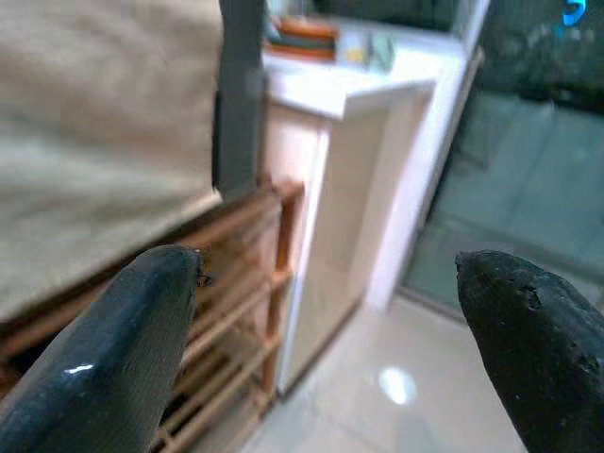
Query: Need depth of the point at <247, 46> from the camera. Report lengths in cm. Tell me briefly.
Result: 43.3 centimetres or so.
Query: Under 76 centimetres from the camera, the point at <92, 263>?
Result: yes
Query: Depth reading at the point at <173, 138>? Report lengths in cm. Tell me briefly.
Result: 37.4 centimetres.
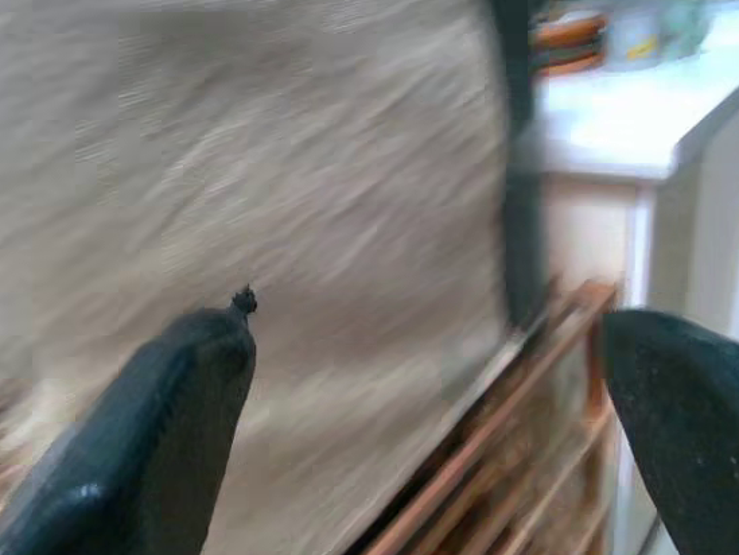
Query: Need depth of the point at <432, 329> from the camera. Report lengths in cm. Tell me briefly.
Result: 36.5 centimetres or so.
Query: Under 20 centimetres from the camera, the point at <493, 423>?
Result: no
Query: Depth reading at the point at <144, 15>? Report lengths in cm. Tell me briefly.
Result: 19.6 centimetres.
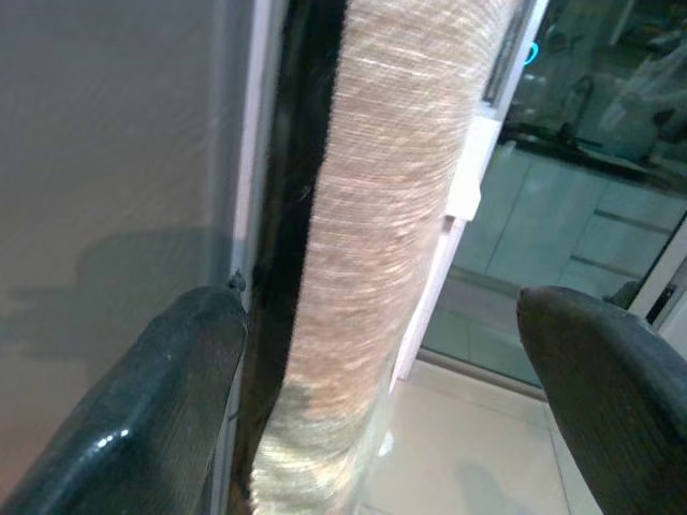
Query: Need depth of the point at <71, 244> from the camera. Report lengths in cm. Tell me briefly.
Result: 11.1 centimetres or so.
Query: Under 8 centimetres from the camera, the point at <360, 405>?
Result: no
Query: Depth reading at the point at <427, 54>? Report lengths in cm. Tell me briefly.
Result: 8.1 centimetres.
